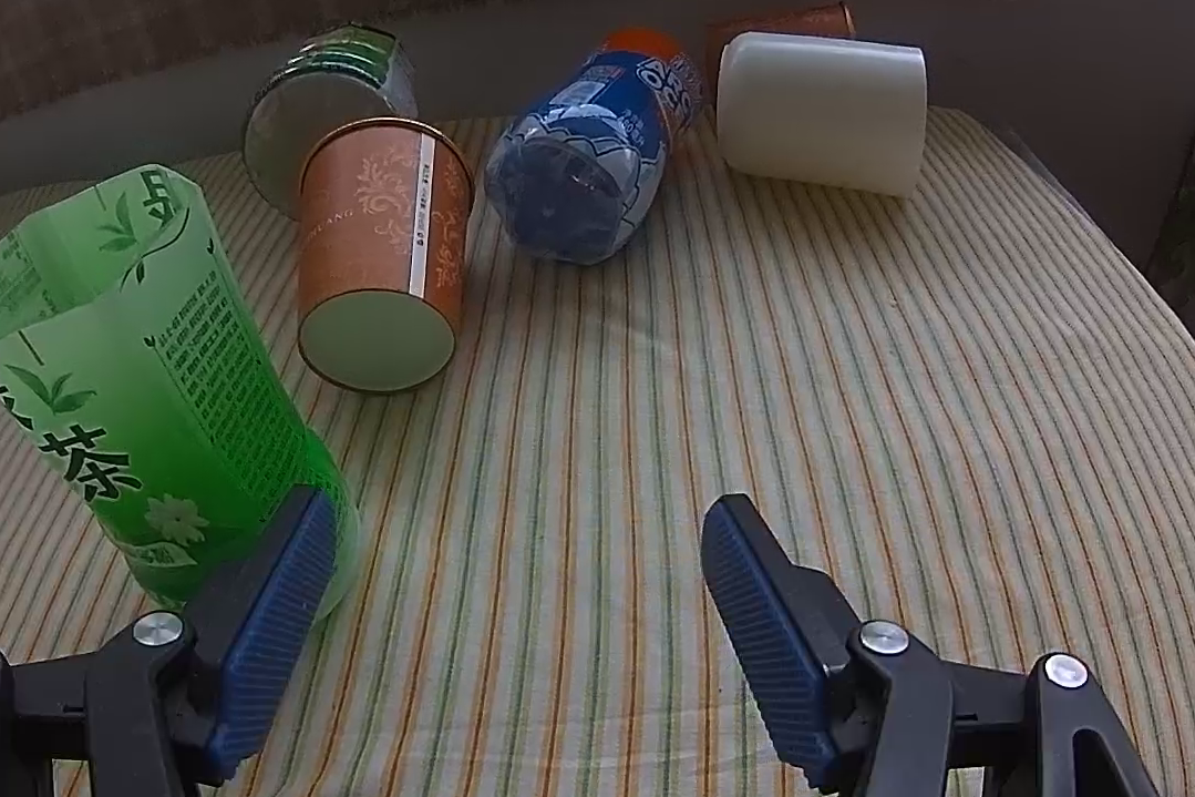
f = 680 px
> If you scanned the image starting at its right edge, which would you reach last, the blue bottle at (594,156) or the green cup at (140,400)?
the green cup
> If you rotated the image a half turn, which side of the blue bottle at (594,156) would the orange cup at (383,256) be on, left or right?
right
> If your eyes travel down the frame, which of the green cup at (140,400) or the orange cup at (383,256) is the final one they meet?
the green cup
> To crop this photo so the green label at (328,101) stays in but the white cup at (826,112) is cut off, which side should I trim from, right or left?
right
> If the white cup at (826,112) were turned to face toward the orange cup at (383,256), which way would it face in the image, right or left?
left
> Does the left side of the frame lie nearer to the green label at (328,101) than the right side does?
yes
